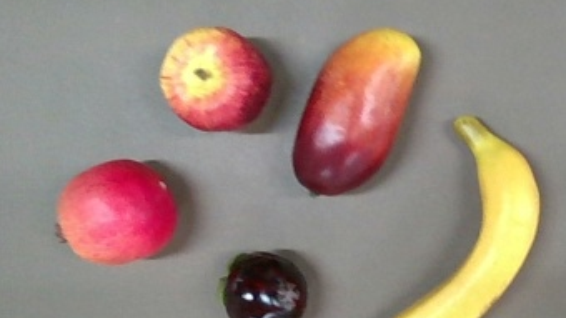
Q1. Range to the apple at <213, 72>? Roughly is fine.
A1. 42 cm

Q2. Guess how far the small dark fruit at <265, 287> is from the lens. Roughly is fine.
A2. 44 cm

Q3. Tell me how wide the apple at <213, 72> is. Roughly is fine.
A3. 7 cm

